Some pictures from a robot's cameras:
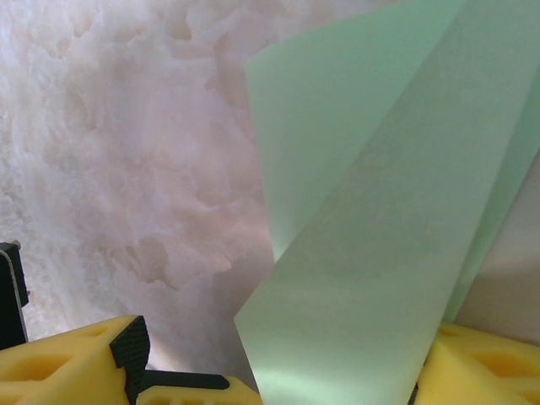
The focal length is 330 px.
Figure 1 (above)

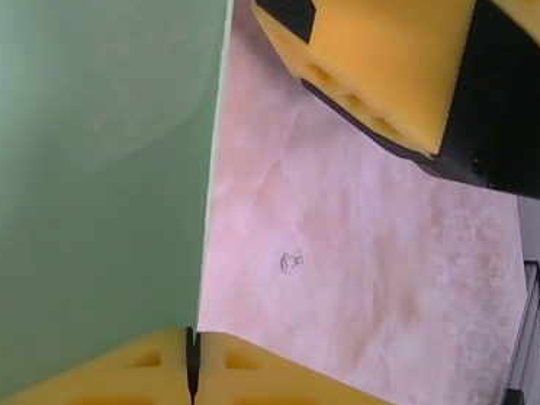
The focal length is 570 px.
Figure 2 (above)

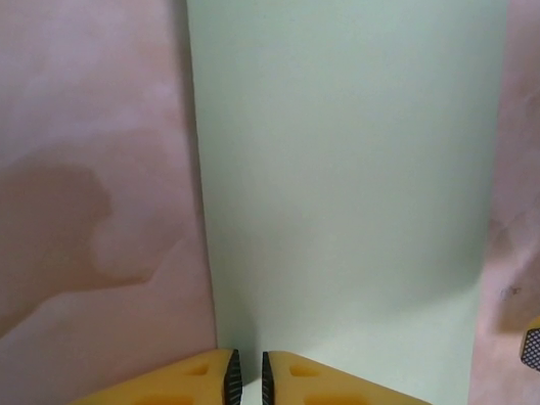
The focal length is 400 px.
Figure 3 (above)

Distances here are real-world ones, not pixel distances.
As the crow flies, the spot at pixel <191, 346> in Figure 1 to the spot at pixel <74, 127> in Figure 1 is 0.137 m.
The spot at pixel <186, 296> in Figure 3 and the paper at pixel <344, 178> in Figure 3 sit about 0.046 m from each other.
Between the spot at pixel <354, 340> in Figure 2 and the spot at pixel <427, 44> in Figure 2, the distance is 0.121 m.
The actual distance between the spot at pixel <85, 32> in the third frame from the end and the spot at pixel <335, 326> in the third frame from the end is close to 0.169 m.
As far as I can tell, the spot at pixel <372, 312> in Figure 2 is 0.238 m from the camera.
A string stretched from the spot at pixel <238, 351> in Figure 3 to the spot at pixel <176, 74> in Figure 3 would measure 0.061 m.
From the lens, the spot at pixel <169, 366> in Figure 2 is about 0.079 m away.
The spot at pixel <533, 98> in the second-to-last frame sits 0.149 m from the camera.
